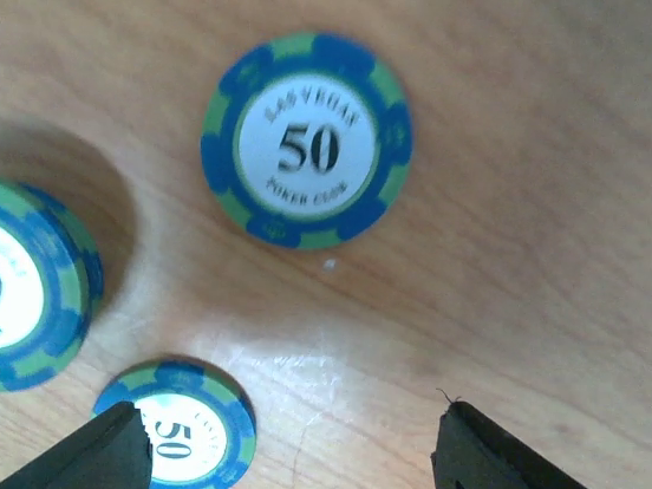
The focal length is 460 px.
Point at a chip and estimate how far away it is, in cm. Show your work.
Position in the image: (306, 143)
Edge pixels: (307, 33), (307, 248)
Size in the image = 248 - 33 = 215 px
Actual size ≈ 4.0 cm
Depth = focal length · actual size / size in the image = 460 · 4.0 / 215 = 8.6 cm
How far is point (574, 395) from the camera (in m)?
0.110
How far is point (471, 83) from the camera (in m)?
0.086
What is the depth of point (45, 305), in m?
0.082
